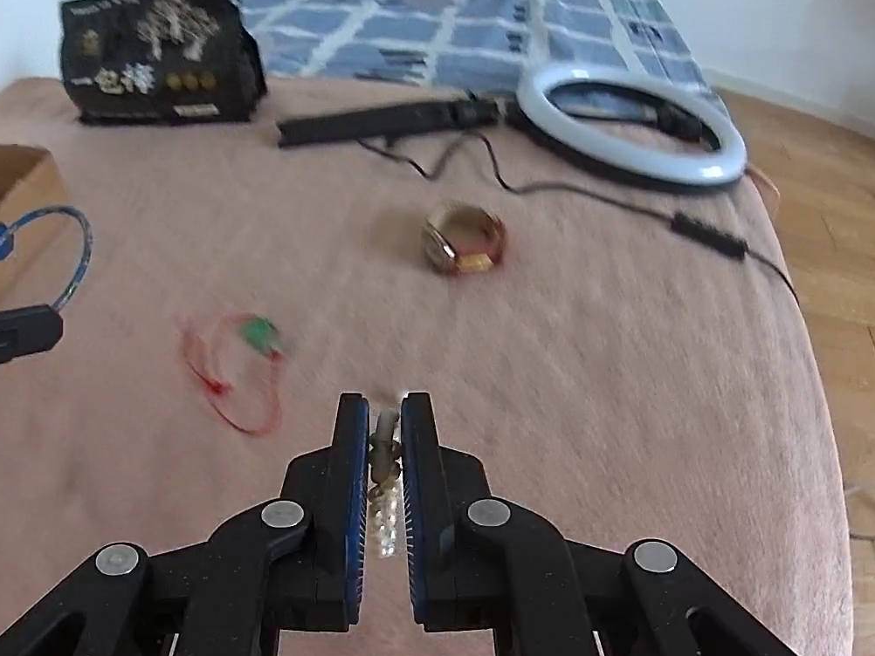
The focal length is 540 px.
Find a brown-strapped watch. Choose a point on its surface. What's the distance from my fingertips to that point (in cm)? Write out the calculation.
Where the fingertips would meet: at (388, 419), depth ≈ 12.9 cm
Brown-strapped watch: at (450, 223), depth ≈ 38.6 cm
Ahead = object depth − fingertip depth = 38.6 − 12.9 = 25.7 cm
Right of the fingertips ≈ 4.6 cm
Down from the fingertips ≈ -7.1 cm
Total distance = √(ahead² + right² + down²) = √(25.7² + 4.6² + (-7.1)²) = 27.1 cm
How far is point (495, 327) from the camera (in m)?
0.322
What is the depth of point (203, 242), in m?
0.390
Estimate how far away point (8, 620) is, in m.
0.182
